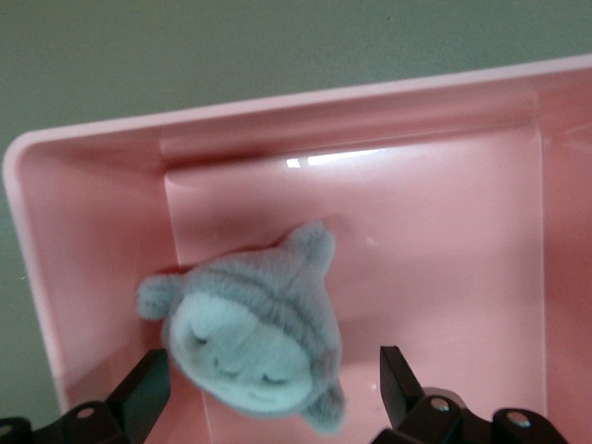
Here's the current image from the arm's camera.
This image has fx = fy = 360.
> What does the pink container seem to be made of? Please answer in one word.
Plastic
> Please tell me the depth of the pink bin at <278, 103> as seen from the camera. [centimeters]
10.9 cm
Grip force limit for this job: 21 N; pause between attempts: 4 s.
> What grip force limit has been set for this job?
The grip force limit is set to 21 N.
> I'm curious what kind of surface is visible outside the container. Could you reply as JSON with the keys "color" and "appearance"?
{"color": "green", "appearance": "smooth and plain"}
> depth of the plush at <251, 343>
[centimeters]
14.6 cm
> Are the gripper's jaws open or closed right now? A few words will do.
open, holding nothing
